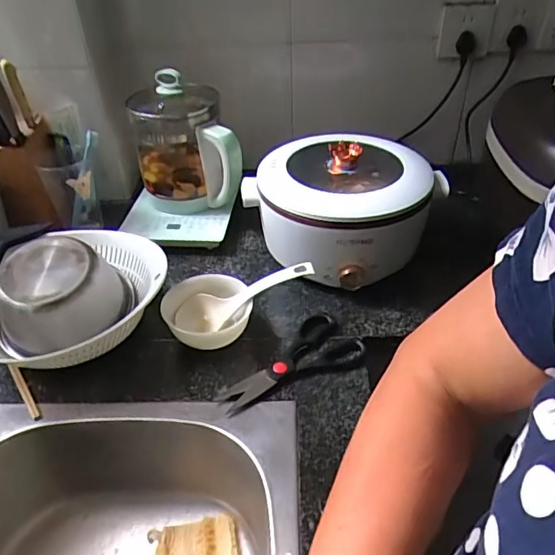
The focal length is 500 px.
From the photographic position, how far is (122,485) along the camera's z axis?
0.645m

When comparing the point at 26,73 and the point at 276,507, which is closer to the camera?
the point at 276,507

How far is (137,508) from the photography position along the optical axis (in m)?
0.659

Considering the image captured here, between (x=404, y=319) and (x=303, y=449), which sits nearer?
(x=303, y=449)

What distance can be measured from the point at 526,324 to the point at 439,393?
0.272ft

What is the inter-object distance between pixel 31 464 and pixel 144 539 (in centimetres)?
17.4

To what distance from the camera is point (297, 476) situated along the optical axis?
20.57 inches

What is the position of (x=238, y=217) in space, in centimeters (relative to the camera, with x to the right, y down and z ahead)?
(-7.0, -10.7, 88.7)

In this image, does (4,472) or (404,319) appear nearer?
(4,472)

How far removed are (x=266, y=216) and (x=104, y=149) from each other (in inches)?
15.54

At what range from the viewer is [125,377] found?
0.640 metres

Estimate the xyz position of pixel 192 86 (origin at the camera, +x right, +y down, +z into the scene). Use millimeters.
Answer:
(-153, -343, 899)

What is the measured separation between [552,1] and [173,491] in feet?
3.427

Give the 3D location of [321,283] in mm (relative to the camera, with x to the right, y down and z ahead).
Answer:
(66, 9, 748)

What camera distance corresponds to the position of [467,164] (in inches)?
40.89

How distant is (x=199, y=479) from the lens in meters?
0.634

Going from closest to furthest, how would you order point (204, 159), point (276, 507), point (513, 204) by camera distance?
1. point (276, 507)
2. point (204, 159)
3. point (513, 204)

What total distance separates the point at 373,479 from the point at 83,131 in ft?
2.557

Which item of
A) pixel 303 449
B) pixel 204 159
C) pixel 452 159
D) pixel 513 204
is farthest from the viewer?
pixel 452 159

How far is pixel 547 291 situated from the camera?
246mm

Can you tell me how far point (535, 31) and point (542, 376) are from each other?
89.4cm

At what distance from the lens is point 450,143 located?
3.338 ft

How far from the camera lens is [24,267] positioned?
2.077ft
